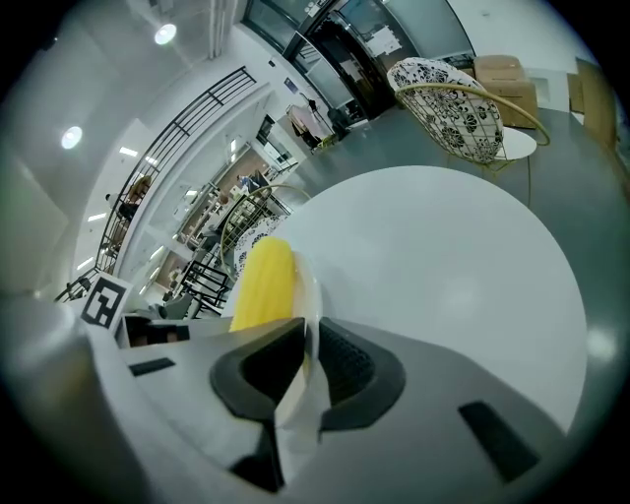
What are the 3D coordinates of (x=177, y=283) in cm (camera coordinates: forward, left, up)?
(189.8, 222.5, -58.0)

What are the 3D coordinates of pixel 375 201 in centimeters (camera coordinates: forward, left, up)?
(19.2, -8.5, 6.5)

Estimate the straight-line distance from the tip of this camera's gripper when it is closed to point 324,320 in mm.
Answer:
16

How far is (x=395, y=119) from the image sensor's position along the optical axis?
2035 millimetres

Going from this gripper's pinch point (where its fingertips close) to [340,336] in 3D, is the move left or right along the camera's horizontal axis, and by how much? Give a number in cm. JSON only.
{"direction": "right", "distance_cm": 2.2}

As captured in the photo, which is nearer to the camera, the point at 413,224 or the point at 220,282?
the point at 413,224

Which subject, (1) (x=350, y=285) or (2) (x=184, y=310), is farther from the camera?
(2) (x=184, y=310)

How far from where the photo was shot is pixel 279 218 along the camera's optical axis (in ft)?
2.538

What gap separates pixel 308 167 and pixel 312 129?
108.5cm

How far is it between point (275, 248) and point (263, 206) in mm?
2043

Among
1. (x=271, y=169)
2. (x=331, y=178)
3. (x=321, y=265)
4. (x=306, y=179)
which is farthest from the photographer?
(x=271, y=169)

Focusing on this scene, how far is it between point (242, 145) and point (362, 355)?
21.821 feet

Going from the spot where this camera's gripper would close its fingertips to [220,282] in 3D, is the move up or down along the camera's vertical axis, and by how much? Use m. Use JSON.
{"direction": "down", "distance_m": 0.572}

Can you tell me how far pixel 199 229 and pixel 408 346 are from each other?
4928 mm

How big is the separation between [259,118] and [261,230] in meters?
5.811

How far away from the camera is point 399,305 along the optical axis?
0.354 ft

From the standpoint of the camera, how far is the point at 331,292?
162 millimetres

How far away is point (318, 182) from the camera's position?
262.0 centimetres

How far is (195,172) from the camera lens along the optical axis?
11.726 ft

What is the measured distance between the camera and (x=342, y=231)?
0.205 meters

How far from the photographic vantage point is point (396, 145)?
1.680m

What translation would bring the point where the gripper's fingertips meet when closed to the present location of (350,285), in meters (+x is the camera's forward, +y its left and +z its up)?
(0.044, -0.045, 0.014)

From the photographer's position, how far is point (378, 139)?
6.747 feet

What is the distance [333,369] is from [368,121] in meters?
4.187

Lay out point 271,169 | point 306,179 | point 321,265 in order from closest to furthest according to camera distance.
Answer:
1. point 321,265
2. point 306,179
3. point 271,169

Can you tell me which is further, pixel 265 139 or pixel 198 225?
pixel 265 139

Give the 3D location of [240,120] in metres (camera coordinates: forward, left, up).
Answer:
(3.509, 2.281, 3.986)
